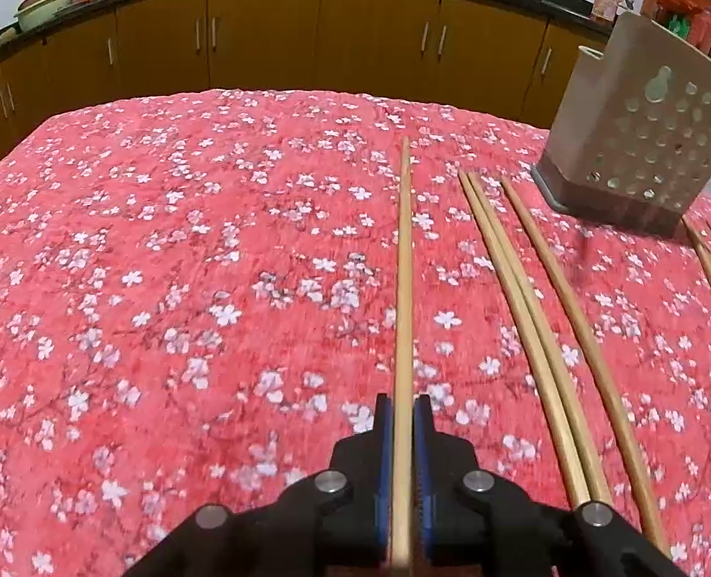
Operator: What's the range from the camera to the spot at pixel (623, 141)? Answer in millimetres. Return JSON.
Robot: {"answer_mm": 180}
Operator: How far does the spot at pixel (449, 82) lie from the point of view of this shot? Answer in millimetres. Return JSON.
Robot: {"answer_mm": 1181}
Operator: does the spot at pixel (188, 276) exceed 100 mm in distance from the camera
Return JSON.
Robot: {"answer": true}
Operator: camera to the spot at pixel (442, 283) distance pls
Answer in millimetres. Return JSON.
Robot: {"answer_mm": 172}
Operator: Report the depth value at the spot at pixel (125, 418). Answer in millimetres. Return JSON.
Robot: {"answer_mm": 116}
